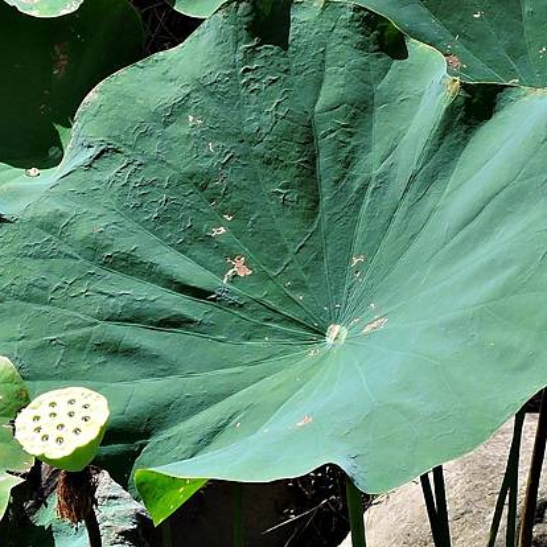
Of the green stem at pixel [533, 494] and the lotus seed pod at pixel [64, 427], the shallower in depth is the lotus seed pod.
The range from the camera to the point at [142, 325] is 1.45 m.
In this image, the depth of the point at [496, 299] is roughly 1.29 m.
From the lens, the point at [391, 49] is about 1.46 m away.
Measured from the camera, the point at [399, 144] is 1.43 m away.
